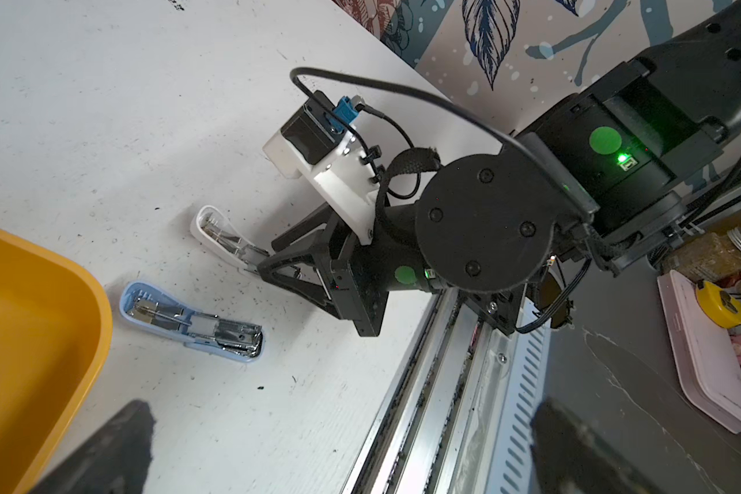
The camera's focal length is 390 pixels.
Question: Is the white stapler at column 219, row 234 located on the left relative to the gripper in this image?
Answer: yes

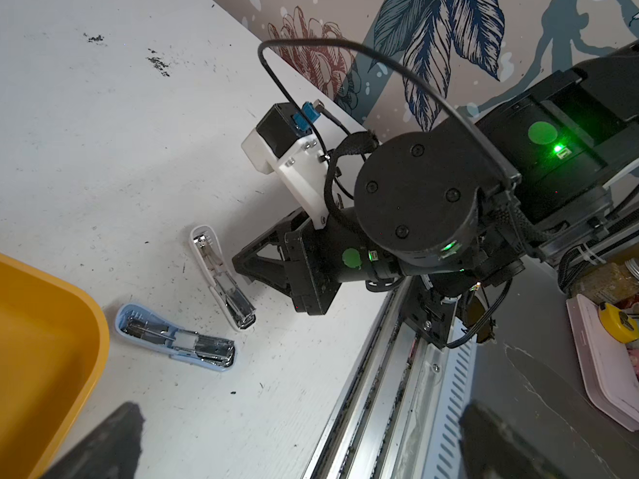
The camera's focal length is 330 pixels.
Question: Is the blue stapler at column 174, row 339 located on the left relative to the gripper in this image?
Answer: yes

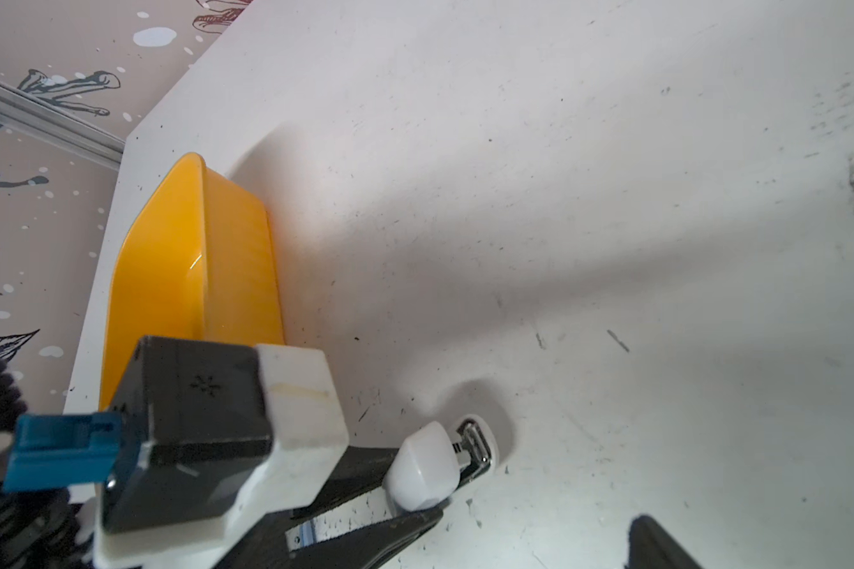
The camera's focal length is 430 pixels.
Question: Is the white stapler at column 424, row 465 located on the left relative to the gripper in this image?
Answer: yes

